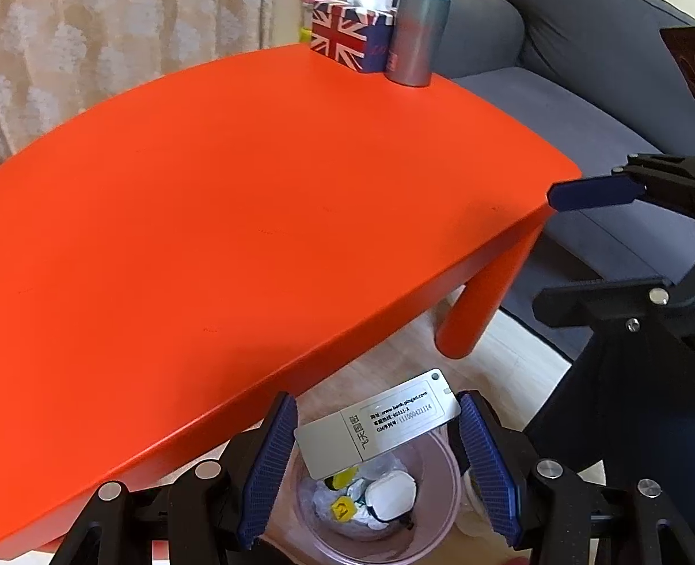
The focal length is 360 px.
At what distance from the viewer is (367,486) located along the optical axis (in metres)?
0.492

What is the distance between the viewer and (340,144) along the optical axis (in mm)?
321

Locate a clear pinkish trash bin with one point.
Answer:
(436, 529)

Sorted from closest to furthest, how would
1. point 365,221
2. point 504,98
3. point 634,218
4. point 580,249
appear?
1. point 365,221
2. point 634,218
3. point 580,249
4. point 504,98

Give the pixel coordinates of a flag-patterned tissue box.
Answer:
(344, 36)

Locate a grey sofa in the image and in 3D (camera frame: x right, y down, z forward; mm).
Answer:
(577, 114), at (504, -398, 613)

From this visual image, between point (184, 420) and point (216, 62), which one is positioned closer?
point (184, 420)

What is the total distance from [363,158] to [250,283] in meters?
0.163

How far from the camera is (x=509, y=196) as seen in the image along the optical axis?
0.298 metres

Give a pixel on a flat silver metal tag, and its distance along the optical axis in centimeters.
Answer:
(335, 436), 10.9 centimeters

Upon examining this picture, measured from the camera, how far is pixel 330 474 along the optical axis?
0.103 metres

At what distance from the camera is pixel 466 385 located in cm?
67.7

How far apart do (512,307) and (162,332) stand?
75.6cm

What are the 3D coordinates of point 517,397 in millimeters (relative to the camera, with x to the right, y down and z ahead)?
(362, 241, 663)

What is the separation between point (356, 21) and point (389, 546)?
0.775m

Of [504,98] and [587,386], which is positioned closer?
[587,386]

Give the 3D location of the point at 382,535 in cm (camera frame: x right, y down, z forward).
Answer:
(4.7, 40.3, 46.0)

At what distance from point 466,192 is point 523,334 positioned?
1.963ft

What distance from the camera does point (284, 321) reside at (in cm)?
20.2

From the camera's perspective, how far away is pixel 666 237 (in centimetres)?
39.2

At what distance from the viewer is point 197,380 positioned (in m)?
0.175
